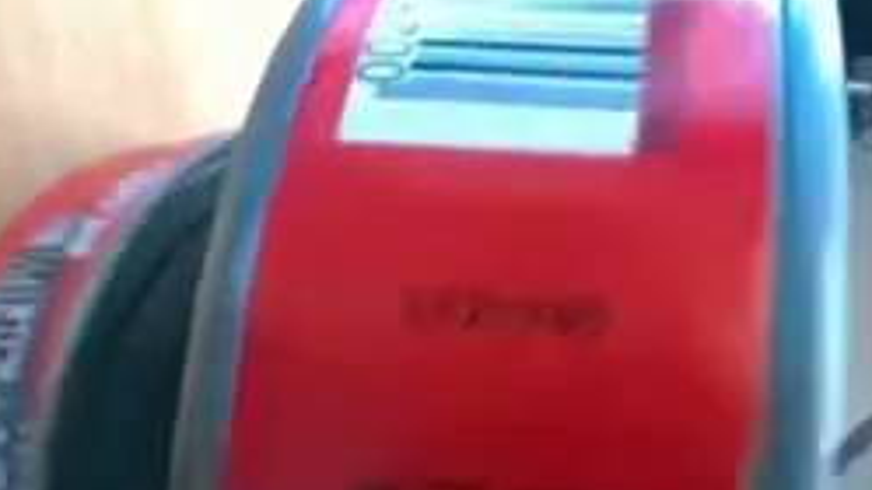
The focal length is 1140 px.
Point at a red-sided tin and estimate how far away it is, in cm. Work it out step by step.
Location: (509, 411)
Endpoints: (185, 425), (819, 486)
Apparent size = √((819 − 185)² + (486 − 425)²) = 637 px
Real size ≈ 3.9 cm
Depth = focal length × real size / apparent size = 1140 × 3.9 / 637 = 7.0 cm
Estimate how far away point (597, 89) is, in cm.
7.4
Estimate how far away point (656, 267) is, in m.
0.068
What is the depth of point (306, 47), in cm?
8.0
